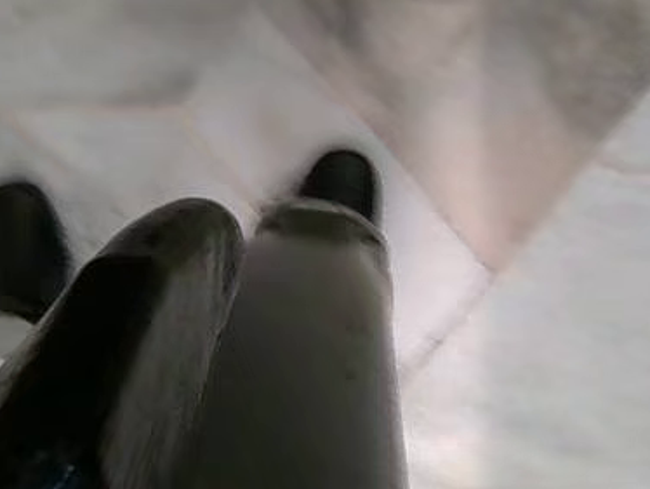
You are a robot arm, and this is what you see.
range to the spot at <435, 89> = 57.0 centimeters.
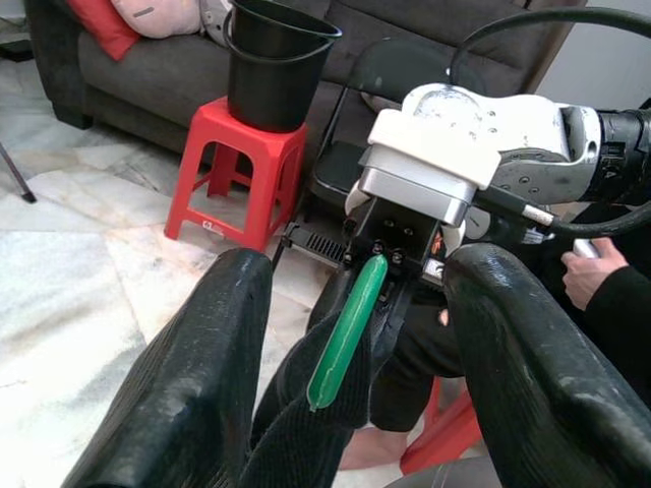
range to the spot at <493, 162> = 15.8 centimeters.
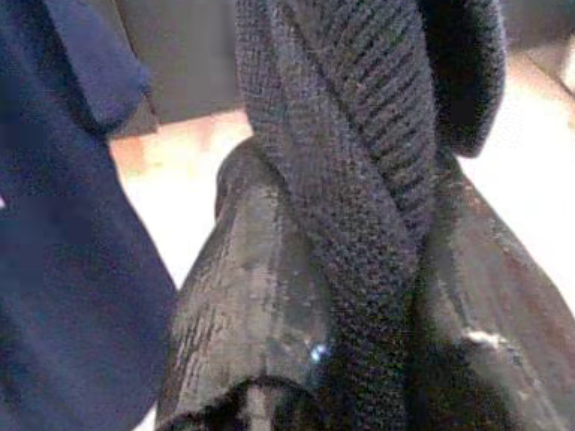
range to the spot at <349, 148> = 6.1 centimeters.
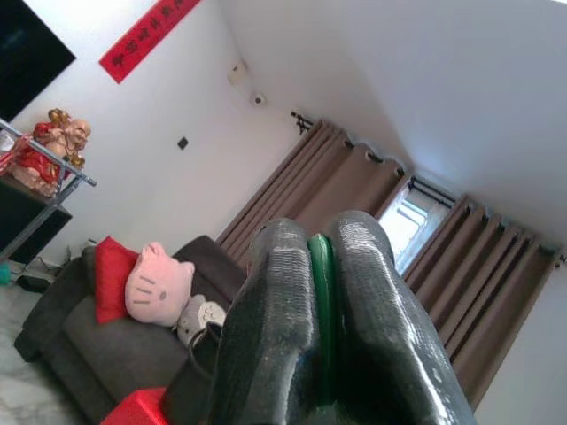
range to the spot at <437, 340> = 6.2 centimeters.
